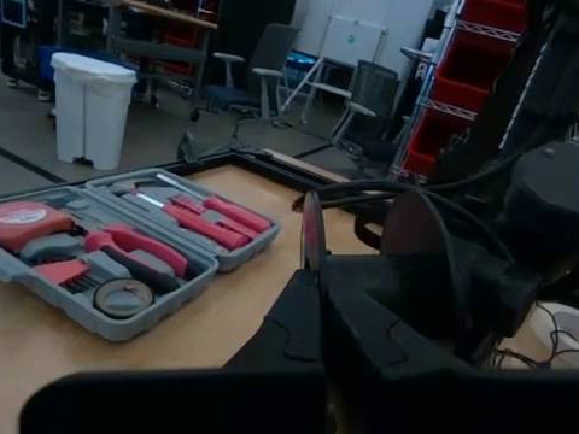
- depth to pixel (44,177): 2.1 m
- pixel (432,101) z distance from camera: 1.8 m
- depth to pixel (17,116): 2.9 m
- pixel (17,116) to pixel (432,101) dist: 2.9 m
- real distance pixel (86,81) to pixel (553,330): 2.4 m
